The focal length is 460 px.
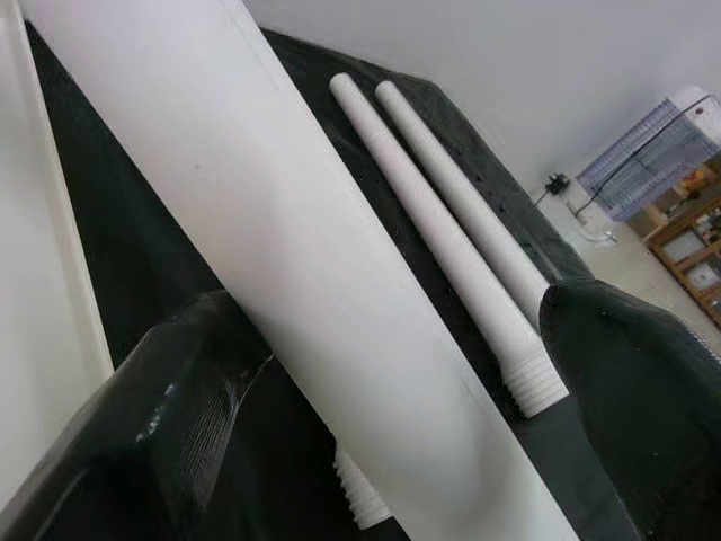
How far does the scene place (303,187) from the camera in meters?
0.077

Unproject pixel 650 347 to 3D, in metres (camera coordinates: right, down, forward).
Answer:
(0.041, 0.011, 0.066)

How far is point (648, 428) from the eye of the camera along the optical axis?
65 mm

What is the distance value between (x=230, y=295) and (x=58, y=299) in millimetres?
160

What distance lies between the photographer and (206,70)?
7.4 centimetres

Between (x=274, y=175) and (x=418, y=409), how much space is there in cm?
4.8

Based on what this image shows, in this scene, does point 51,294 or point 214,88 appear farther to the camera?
point 51,294

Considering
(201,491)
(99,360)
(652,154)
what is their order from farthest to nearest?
1. (652,154)
2. (99,360)
3. (201,491)

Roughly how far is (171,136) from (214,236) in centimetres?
1.7

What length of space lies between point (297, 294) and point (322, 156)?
2.4 centimetres

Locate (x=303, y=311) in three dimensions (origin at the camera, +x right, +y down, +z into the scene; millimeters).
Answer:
(-10, 7, 78)

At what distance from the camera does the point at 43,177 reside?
0.767ft

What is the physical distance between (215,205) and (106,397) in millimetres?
33

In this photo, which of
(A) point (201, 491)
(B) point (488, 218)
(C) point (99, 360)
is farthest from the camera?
(B) point (488, 218)

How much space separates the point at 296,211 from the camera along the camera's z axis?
7.6 cm

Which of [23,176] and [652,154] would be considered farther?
[652,154]

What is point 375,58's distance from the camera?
659 mm

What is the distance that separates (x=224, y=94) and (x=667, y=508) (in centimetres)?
8.9

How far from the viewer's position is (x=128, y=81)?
7.4 centimetres

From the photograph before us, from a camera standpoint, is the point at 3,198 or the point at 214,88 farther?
the point at 3,198

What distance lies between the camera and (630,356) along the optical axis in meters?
0.068

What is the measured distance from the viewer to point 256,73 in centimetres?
7.7

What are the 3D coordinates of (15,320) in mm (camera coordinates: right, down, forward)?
(-141, 21, 185)
